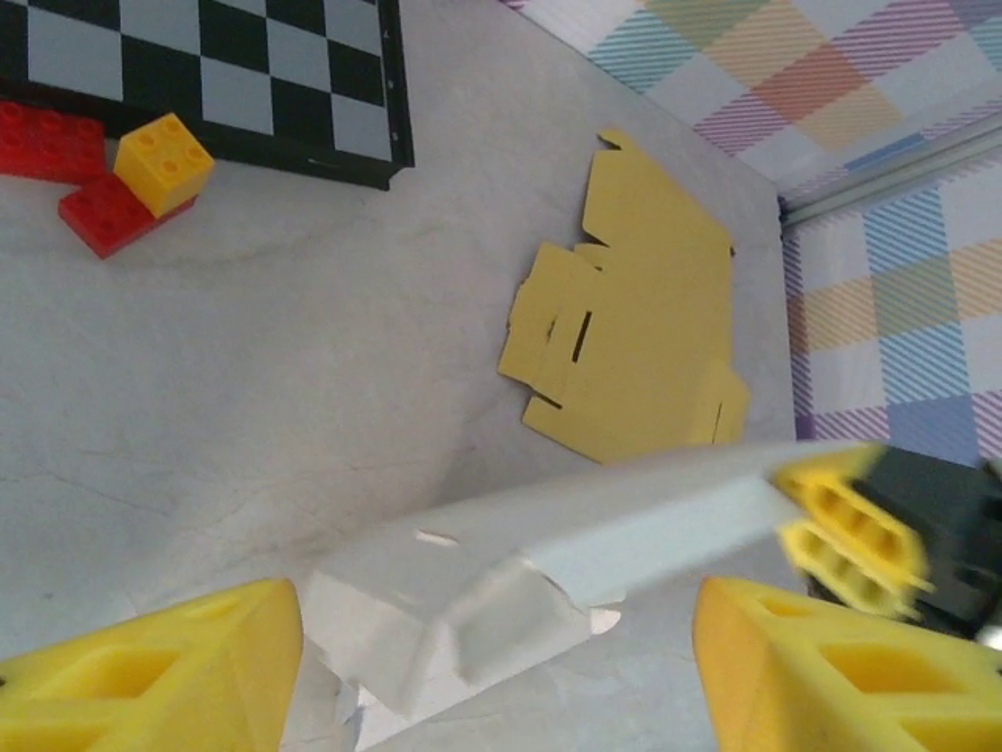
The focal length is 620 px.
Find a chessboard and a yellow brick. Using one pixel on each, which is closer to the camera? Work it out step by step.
Chessboard: pixel (287, 85), depth ~ 38.2 cm
Yellow brick: pixel (162, 163), depth ~ 31.2 cm
Compare the depths: 31.2 < 38.2
Answer: yellow brick
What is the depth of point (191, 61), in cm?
34.9
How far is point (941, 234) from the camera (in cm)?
74.1
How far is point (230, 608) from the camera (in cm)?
7.9
